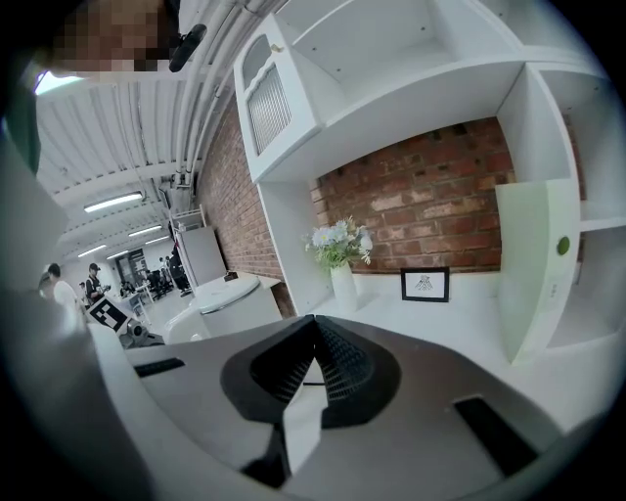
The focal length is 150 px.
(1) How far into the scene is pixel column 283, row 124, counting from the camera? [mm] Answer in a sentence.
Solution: The estimated depth of pixel column 283, row 124 from the camera is 314 millimetres.
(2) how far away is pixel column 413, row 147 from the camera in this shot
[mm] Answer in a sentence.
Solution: Pixel column 413, row 147 sits 389 millimetres from the camera.
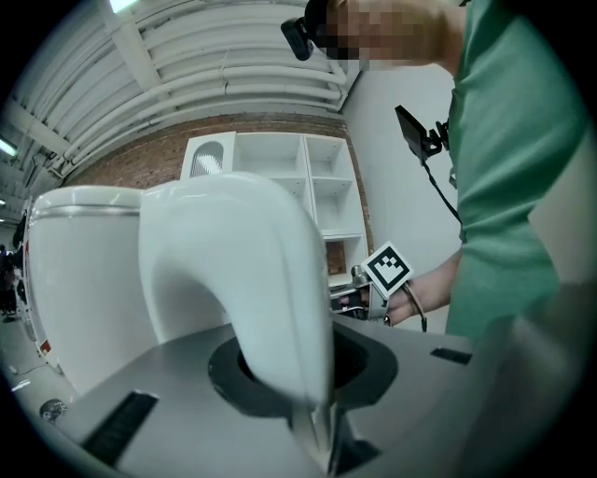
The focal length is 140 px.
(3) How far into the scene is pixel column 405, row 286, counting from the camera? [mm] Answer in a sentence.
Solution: The estimated depth of pixel column 405, row 286 from the camera is 185 millimetres.
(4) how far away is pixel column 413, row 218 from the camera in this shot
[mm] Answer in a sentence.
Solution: Pixel column 413, row 218 sits 794 millimetres from the camera.
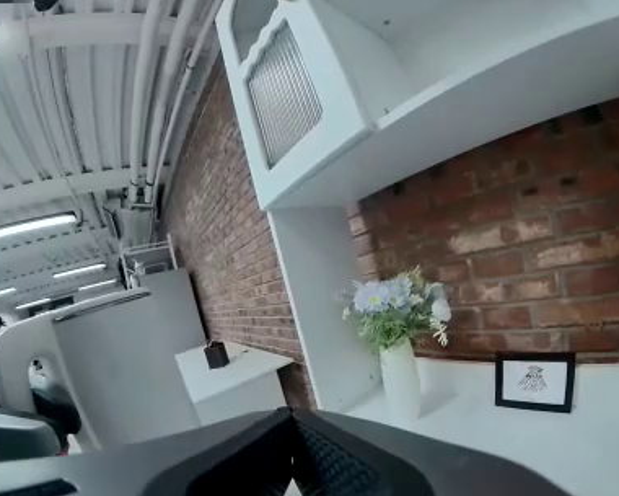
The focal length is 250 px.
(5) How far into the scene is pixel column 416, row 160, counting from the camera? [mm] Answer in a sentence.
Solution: The estimated depth of pixel column 416, row 160 from the camera is 464 millimetres.
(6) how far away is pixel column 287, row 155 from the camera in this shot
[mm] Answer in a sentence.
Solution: Pixel column 287, row 155 sits 449 millimetres from the camera.
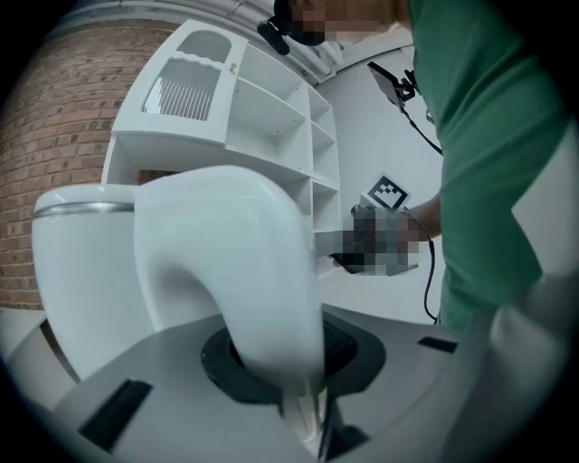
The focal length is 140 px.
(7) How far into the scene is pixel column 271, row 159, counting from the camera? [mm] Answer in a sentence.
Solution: The estimated depth of pixel column 271, row 159 from the camera is 458 millimetres.
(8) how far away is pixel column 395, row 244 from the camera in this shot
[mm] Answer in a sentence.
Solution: Pixel column 395, row 244 sits 180 millimetres from the camera.
